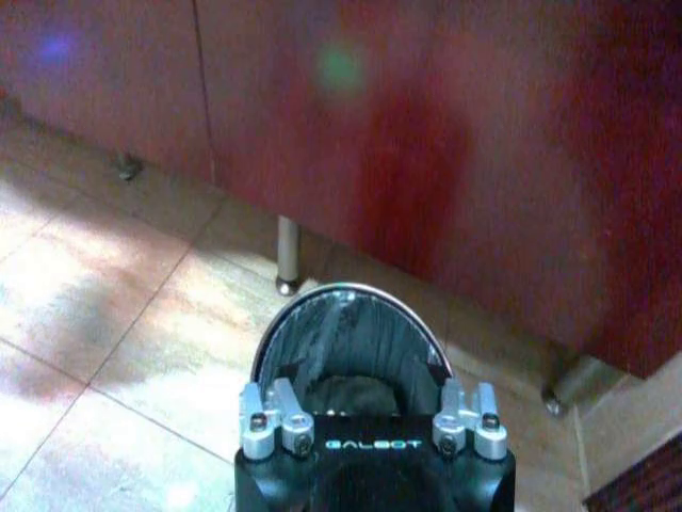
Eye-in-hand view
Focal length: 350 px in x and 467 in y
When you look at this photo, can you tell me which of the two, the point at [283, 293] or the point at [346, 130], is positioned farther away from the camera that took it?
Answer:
The point at [283, 293]
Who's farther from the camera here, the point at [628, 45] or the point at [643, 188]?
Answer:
The point at [643, 188]
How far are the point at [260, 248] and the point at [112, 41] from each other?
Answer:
0.42 metres
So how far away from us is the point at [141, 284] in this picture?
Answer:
0.76 metres
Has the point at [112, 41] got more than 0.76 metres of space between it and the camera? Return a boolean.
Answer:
False
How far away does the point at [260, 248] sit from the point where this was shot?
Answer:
0.85 metres
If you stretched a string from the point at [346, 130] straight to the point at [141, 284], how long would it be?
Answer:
0.55 metres
